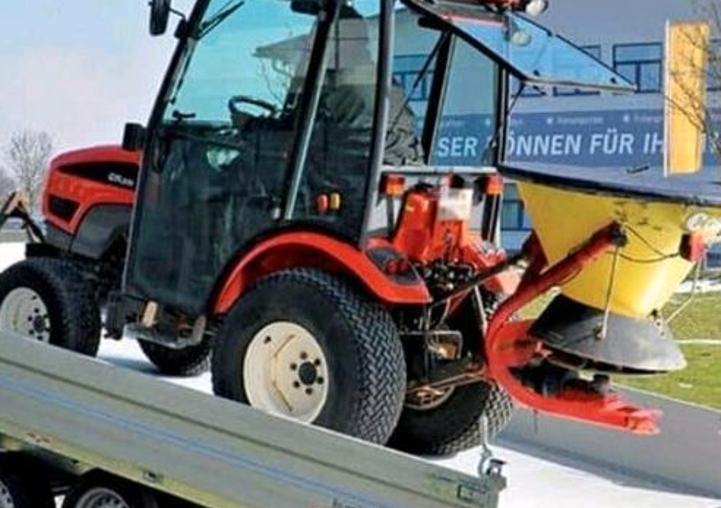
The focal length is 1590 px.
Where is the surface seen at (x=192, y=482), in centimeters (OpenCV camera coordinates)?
(-68, 93, 643)

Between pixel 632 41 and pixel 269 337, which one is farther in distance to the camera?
pixel 632 41

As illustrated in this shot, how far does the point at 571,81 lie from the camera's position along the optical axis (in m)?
7.36

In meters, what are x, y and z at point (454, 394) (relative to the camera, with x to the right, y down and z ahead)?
(0.44, 0.67, 7.63)

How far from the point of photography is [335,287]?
21.8 feet

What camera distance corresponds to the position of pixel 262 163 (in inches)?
277

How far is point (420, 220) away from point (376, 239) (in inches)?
10.0

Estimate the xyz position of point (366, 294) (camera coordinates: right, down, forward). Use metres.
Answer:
(0.02, 0.17, 6.71)

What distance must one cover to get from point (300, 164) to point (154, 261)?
94cm

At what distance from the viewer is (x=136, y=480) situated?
261 inches

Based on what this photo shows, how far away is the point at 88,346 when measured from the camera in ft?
25.5

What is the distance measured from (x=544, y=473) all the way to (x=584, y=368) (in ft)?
4.70

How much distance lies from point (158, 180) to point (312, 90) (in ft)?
3.08

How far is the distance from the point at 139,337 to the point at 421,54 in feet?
6.16

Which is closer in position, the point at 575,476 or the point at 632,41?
the point at 575,476

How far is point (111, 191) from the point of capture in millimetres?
7915

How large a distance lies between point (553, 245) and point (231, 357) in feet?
4.75

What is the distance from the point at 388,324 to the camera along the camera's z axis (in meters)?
6.67

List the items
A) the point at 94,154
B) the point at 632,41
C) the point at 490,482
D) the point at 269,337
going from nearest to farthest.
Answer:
the point at 490,482
the point at 269,337
the point at 94,154
the point at 632,41

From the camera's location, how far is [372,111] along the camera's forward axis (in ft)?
22.4

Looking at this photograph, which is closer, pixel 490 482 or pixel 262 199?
pixel 490 482

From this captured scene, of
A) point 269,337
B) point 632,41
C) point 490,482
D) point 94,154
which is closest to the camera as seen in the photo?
point 490,482

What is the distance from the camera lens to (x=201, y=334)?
286 inches
